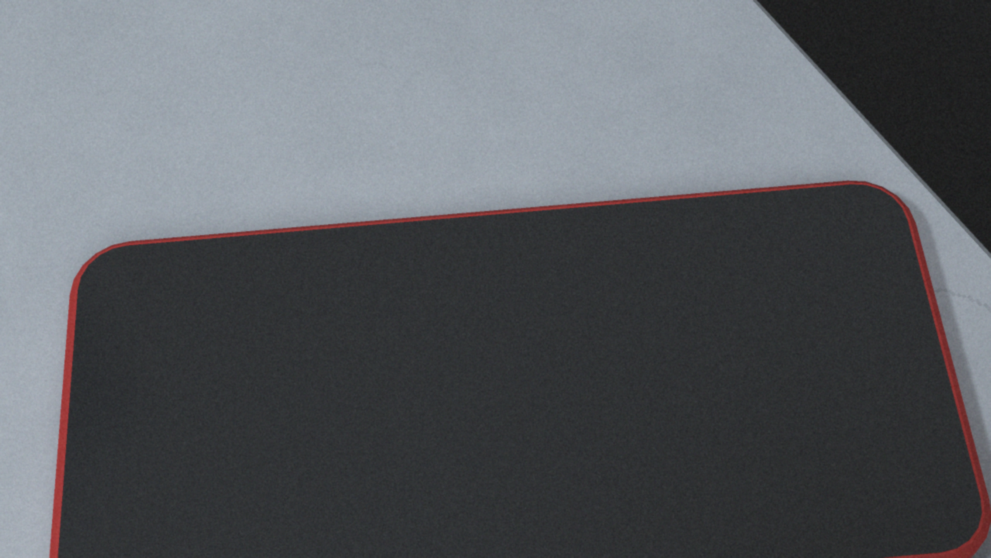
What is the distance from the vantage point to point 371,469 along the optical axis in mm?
249

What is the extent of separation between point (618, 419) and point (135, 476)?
0.085 meters

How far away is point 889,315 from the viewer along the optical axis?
260 mm

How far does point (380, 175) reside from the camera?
0.947 ft

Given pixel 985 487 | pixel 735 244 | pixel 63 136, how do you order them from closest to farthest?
1. pixel 985 487
2. pixel 735 244
3. pixel 63 136

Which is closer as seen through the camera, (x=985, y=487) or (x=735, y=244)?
(x=985, y=487)

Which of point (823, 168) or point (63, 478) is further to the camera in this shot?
point (823, 168)

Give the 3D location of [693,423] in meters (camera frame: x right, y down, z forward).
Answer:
(0.035, 0.025, 0.251)

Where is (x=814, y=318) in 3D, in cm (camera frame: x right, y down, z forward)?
(5.8, 0.7, 26.0)

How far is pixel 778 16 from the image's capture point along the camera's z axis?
1027 mm

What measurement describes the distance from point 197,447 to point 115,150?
7.4 centimetres

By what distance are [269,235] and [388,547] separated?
67 mm

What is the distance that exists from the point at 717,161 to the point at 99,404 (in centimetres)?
12.8

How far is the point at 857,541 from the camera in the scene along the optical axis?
23.9 centimetres

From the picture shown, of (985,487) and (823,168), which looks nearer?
(985,487)

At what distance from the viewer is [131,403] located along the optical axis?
0.256 meters

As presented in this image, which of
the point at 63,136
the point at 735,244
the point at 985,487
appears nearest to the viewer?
the point at 985,487

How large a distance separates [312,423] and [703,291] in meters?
0.075

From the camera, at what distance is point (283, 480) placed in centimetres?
24.8

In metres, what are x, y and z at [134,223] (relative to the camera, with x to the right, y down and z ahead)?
(-0.072, -0.011, 0.285)

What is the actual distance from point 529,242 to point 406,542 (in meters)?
0.062

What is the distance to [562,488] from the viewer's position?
24.6 centimetres

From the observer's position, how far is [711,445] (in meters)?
0.249
